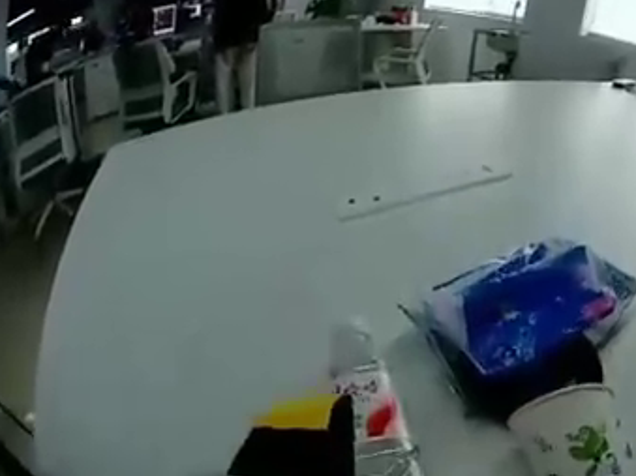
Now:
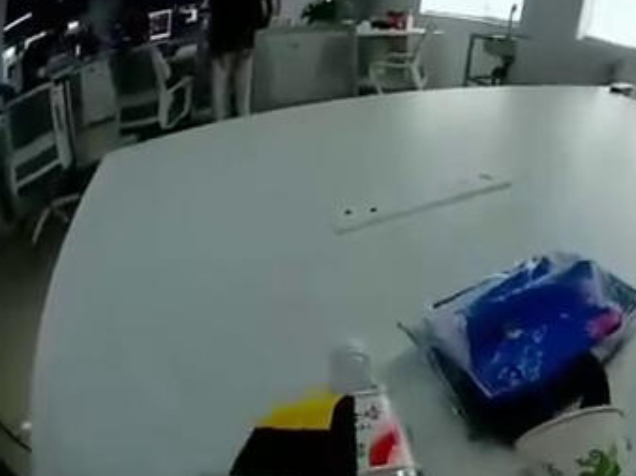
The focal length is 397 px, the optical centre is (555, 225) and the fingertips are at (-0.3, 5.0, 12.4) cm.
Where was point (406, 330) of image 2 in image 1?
[406, 312]
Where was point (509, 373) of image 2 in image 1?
[504, 353]
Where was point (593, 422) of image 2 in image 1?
[583, 399]
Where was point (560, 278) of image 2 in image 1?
[555, 262]
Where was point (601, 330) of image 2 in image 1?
[594, 314]
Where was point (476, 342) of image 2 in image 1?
[473, 322]
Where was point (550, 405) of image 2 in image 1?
[544, 386]
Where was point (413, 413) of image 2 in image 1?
[411, 391]
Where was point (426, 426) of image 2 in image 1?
[424, 404]
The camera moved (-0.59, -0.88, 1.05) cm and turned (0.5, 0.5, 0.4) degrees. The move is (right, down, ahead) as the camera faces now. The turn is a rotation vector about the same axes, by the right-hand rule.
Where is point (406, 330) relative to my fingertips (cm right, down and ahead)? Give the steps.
Same point in image 1: (406, 312)
Lens distortion: too large to triangulate
Depth ~ 27.9 cm
Right of the camera ~ -11.4 cm
Down from the camera ~ 8.0 cm
Offset = (right, down, depth) - fingertips = (-11.4, 8.0, 27.9) - (-0.3, 5.0, 12.4) = (-11.1, 3.0, 15.5) cm
Between the fingers? no
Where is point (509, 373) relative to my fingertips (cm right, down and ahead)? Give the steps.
Same point in image 1: (504, 353)
Lens distortion: too large to triangulate
Depth ~ 25.7 cm
Right of the camera ~ -3.2 cm
Down from the camera ~ 10.2 cm
Offset = (right, down, depth) - fingertips = (-3.2, 10.2, 25.7) - (-0.3, 5.0, 12.4) = (-2.9, 5.2, 13.3) cm
Between the fingers? no
